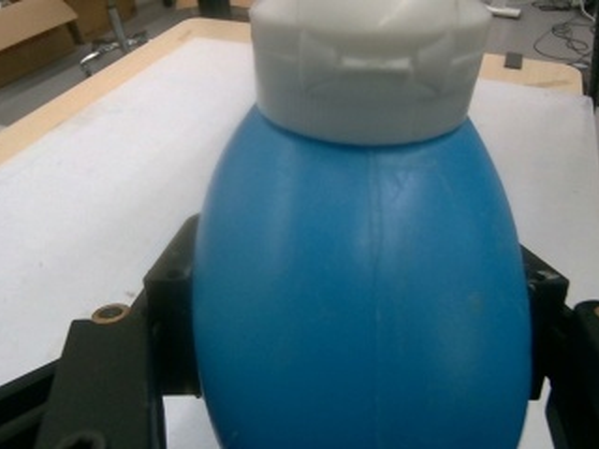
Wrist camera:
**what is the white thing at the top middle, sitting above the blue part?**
a plastic cap

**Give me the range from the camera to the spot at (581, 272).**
approximately 27.0 centimetres

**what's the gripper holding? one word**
bottle

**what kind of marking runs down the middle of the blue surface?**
a faint vertical seam line

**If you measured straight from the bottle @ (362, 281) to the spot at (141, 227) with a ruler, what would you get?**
approximately 28.8 centimetres

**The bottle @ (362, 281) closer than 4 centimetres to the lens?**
nope

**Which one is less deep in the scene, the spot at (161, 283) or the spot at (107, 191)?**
the spot at (161, 283)

